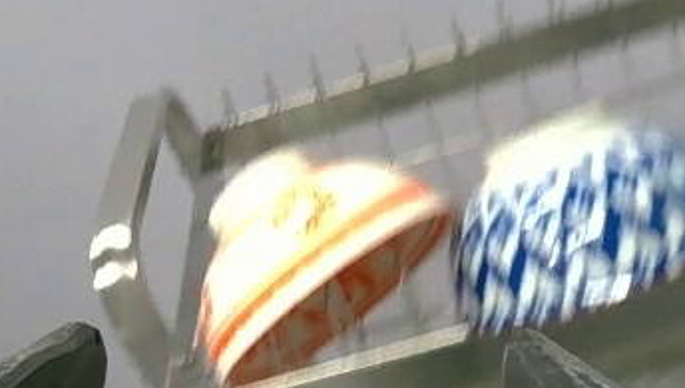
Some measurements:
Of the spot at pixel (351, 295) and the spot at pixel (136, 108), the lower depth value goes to the spot at pixel (351, 295).
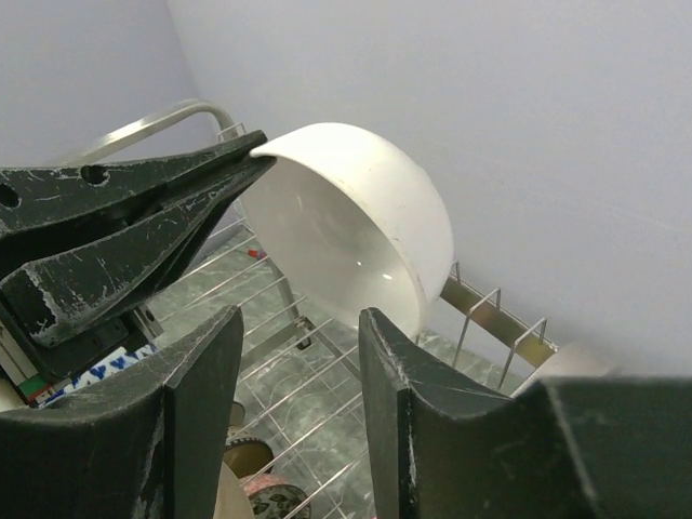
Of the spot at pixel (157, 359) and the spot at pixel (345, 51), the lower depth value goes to the spot at pixel (157, 359).
